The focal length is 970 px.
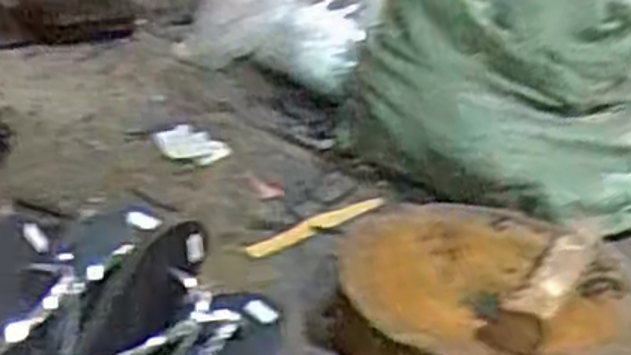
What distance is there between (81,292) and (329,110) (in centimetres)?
97.4

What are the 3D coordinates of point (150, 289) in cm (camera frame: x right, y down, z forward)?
(-13.0, 8.9, 76.3)

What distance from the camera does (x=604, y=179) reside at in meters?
1.46

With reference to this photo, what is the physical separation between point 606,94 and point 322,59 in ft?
1.65

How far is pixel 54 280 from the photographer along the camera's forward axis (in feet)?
2.38

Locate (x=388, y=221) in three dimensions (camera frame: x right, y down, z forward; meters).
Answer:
(0.091, 0.056, 1.207)

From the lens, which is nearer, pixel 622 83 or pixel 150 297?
pixel 150 297

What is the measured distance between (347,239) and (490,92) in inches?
17.17

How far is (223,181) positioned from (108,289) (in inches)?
26.07

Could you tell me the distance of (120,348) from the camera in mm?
706

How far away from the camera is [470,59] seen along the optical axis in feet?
5.00

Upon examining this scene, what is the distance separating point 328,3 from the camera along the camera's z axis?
1948mm

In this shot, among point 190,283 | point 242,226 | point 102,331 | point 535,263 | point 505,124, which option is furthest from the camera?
point 505,124

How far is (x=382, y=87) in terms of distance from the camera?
1.59 meters

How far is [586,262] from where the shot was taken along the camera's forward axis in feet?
3.65

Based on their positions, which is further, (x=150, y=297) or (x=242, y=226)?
(x=242, y=226)

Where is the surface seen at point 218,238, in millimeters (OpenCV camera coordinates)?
(-129, 81, 1286)

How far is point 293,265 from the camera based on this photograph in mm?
1240

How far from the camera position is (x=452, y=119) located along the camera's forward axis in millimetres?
1558

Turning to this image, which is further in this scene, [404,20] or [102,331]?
[404,20]

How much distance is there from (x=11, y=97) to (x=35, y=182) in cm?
15.9

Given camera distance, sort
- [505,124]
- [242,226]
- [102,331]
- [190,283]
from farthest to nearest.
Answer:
[505,124], [242,226], [190,283], [102,331]

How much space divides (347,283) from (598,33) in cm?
64.4
